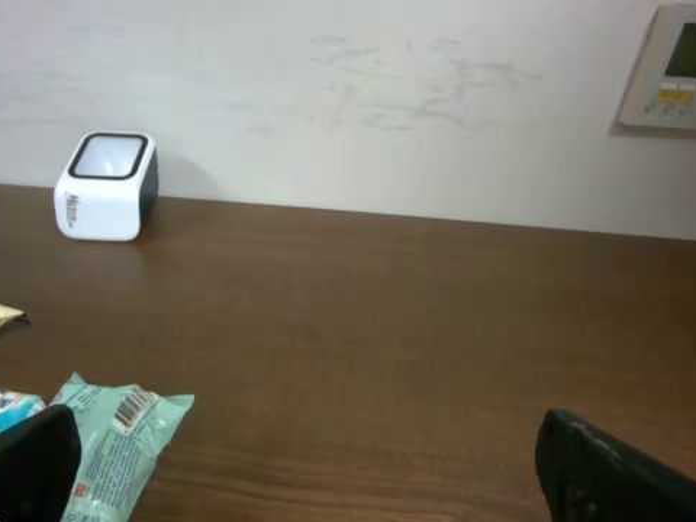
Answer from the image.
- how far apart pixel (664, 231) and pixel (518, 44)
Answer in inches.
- About 13.1 in.
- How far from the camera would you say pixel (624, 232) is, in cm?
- About 66.5 cm.
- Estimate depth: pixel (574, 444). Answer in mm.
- About 86 mm.
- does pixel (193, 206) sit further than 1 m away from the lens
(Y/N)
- N.
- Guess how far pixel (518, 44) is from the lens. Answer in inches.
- About 21.3 in.
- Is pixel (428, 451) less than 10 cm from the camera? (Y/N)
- N.
